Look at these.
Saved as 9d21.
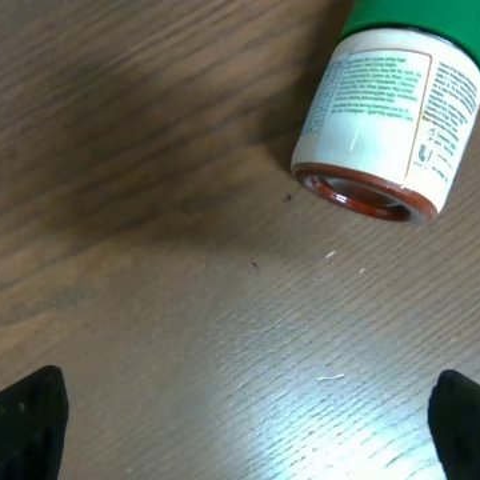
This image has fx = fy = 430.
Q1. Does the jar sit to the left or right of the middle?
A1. Right

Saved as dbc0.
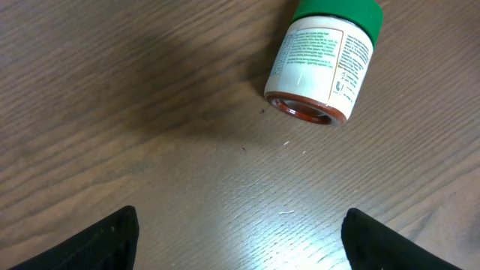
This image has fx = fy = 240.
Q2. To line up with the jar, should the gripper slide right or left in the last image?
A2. Right

